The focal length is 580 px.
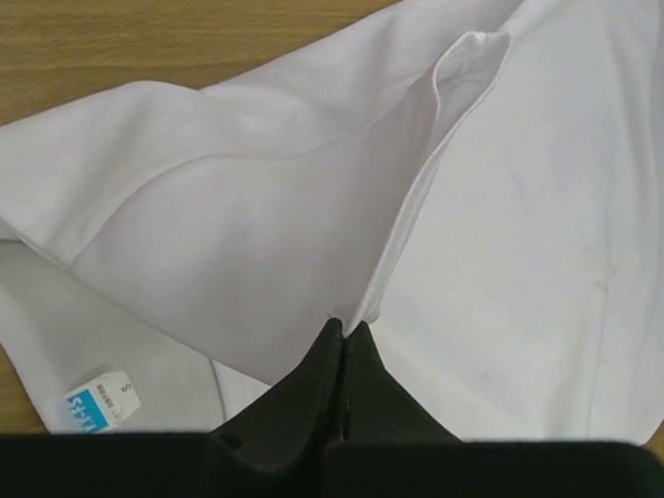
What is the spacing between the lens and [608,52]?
43.1cm

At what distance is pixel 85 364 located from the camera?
263 mm

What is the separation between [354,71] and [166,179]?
0.418 ft

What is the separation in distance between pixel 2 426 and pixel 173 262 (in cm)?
9.8

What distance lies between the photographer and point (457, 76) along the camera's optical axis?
242 mm

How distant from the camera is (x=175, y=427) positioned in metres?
0.28

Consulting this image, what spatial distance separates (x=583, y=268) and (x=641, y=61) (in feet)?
0.60

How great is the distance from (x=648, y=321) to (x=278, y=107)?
1.087 ft

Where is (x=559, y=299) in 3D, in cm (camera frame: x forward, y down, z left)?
(39.4, 3.5, -15.9)

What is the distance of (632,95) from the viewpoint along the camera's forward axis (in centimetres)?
44.1

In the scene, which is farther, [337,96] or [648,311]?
[648,311]

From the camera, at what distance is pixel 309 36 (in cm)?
32.2

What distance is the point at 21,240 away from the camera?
0.804 feet

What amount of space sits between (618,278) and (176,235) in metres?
0.33

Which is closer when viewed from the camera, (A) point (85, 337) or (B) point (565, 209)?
(A) point (85, 337)

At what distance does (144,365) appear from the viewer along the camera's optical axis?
27.3cm

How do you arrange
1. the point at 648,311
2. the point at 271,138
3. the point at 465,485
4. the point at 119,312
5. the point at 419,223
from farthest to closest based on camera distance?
the point at 648,311, the point at 419,223, the point at 271,138, the point at 119,312, the point at 465,485

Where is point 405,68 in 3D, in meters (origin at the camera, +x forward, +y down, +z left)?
(0.338, -0.105, -0.043)

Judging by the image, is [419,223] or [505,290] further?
[505,290]

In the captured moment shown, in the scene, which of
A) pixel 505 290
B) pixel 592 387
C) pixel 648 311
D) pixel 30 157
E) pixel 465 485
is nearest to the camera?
pixel 465 485

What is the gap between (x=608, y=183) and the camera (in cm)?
42.3

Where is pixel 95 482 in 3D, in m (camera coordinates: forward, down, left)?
(0.033, 0.013, 0.013)

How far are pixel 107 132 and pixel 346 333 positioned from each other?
0.581 feet
